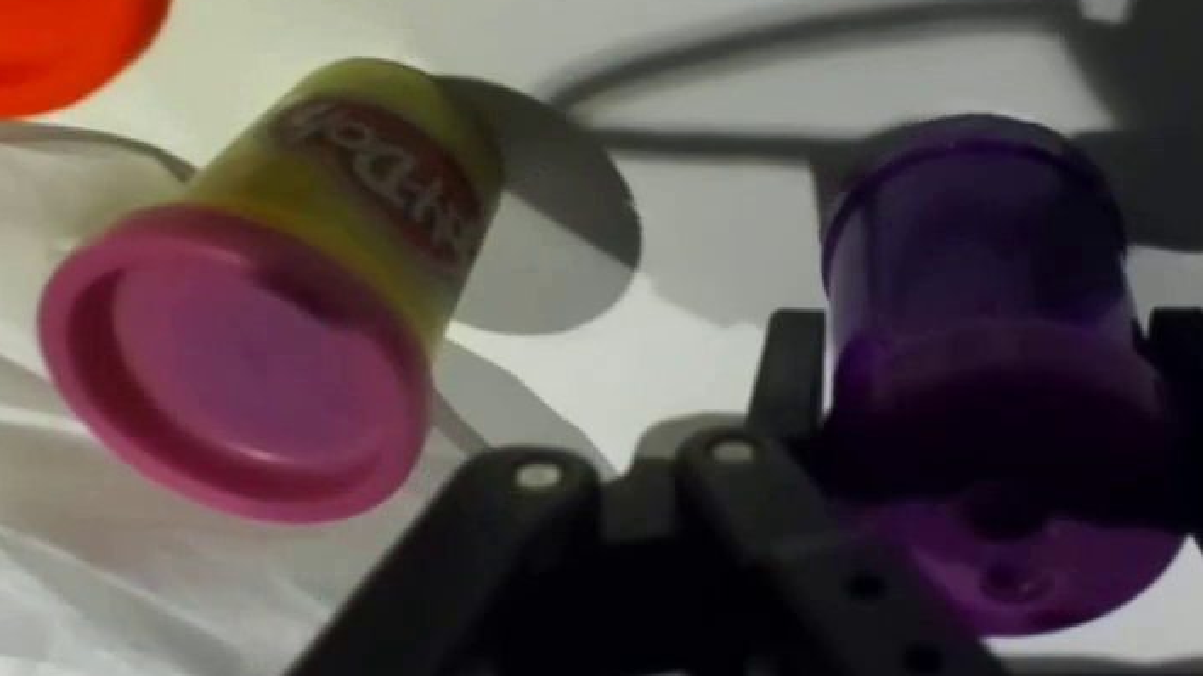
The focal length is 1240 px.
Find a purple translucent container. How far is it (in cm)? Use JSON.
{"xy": [1001, 420], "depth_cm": 14.3}
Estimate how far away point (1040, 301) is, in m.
0.16
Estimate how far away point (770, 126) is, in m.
0.19
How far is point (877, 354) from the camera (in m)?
0.15
